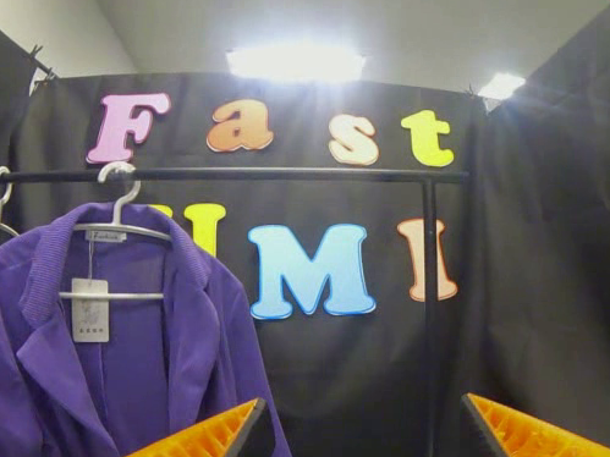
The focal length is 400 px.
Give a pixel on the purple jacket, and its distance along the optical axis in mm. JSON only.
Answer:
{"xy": [117, 373], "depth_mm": 452}

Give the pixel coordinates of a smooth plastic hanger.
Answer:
(119, 227)

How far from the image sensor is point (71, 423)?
0.35 m

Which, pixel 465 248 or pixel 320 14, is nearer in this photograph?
pixel 465 248

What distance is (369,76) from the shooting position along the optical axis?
314.2 cm

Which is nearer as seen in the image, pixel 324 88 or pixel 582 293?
pixel 582 293

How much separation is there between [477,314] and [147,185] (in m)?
1.15

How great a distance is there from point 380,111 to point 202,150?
668 mm

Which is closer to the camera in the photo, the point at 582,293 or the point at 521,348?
the point at 582,293

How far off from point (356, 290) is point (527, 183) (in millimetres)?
643

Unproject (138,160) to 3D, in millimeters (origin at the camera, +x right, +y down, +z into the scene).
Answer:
(-567, -252, 1223)

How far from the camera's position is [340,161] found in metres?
1.27

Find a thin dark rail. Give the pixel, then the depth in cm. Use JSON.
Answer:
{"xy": [313, 174], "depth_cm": 48.4}

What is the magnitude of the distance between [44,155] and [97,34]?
151.1cm

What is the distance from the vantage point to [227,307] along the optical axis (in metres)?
0.55

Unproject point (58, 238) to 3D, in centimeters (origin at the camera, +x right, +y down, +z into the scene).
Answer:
(-28.4, 1.4, 38.4)

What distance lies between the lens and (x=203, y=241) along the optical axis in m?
1.16

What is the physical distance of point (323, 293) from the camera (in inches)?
42.79

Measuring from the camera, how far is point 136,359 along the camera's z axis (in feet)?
1.55

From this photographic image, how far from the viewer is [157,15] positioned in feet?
7.29
